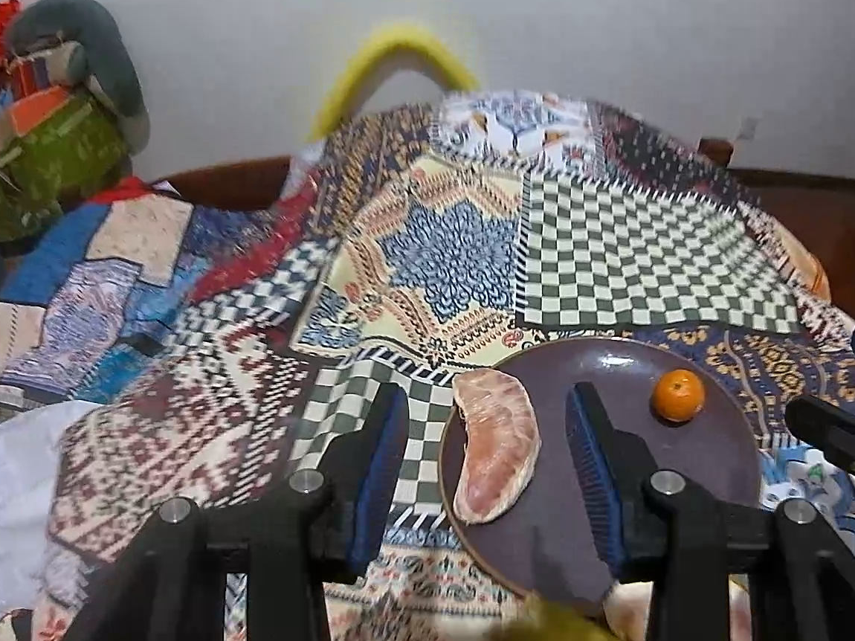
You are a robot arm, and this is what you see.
Input: To pick up the pink peeled pomelo segment at 496,454, how wide is it across?
Output: about 43 mm
Input: Using depth, how far is the round dark purple plate at 711,461 from the pink peeled pomelo segment at 496,454?
Output: about 136 mm
